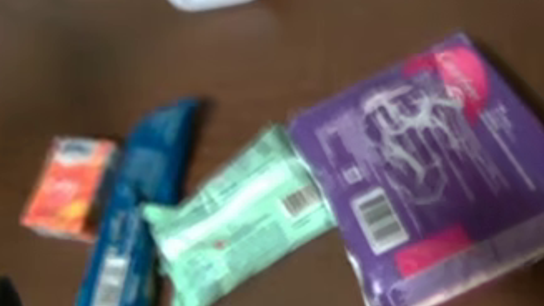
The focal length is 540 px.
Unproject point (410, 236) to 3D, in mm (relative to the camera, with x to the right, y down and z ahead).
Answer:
(69, 41, 271)

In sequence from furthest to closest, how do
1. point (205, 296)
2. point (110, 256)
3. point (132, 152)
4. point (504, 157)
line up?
point (132, 152) > point (110, 256) > point (205, 296) > point (504, 157)

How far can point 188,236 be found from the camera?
13.28 inches

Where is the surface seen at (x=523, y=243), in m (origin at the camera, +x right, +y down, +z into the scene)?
(0.124, 0.045, 0.268)

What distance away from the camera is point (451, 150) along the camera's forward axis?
0.917ft

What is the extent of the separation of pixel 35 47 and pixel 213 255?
348 millimetres

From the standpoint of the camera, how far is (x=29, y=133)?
48.9 centimetres

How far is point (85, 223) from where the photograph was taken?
386 millimetres

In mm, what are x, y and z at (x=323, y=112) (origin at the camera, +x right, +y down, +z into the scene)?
(31, -25, 325)

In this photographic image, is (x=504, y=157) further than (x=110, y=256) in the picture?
No

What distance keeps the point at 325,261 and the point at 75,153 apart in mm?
207

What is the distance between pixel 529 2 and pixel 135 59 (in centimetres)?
33.0

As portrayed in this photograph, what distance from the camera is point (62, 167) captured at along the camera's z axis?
1.346ft

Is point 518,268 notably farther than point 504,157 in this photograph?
Yes

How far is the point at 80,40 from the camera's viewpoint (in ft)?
1.74

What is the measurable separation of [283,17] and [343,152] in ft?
0.62

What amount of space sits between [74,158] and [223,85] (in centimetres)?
12.8

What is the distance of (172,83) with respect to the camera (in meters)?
0.46

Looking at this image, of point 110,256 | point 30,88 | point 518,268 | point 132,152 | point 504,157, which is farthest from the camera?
point 30,88

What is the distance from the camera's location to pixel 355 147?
0.30m

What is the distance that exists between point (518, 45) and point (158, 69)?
290mm

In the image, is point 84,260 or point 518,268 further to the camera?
point 84,260

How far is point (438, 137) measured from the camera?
0.28 m
